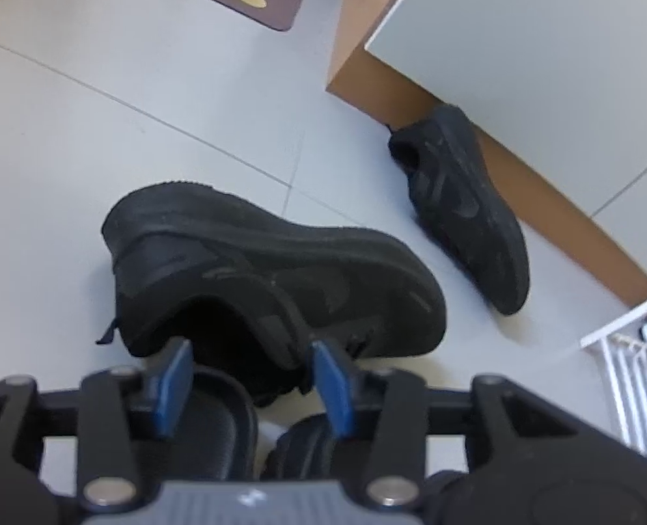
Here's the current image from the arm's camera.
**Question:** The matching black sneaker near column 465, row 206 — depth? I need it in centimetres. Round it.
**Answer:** Roughly 57 cm.

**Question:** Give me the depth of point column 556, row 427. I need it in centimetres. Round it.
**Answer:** I'd say 8 cm.

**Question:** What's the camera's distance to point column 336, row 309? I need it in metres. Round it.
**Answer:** It's roughly 0.34 m from the lens.

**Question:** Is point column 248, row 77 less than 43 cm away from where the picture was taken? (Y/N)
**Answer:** N

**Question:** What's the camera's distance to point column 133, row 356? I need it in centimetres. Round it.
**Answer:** The camera is 33 cm from point column 133, row 356.

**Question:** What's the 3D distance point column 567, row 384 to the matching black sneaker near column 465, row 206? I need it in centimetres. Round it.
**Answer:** Close to 32 cm.

